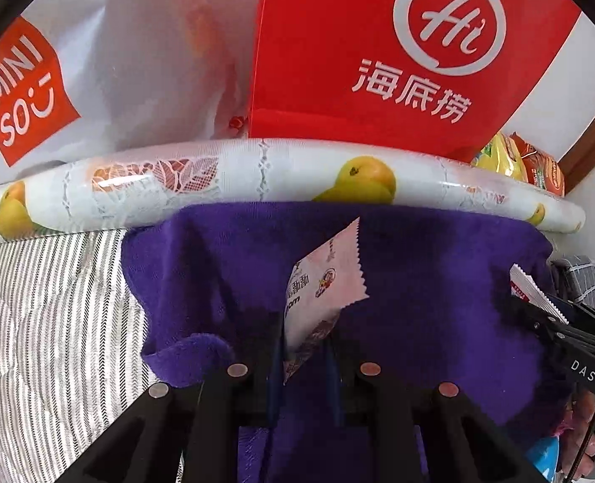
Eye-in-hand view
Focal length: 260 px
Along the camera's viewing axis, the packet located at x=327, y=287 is 8.0 cm out.
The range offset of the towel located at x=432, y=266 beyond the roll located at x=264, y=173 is 4.7 cm.
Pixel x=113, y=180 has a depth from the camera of 11.2 cm.
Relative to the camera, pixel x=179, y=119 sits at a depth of 14.3 cm.
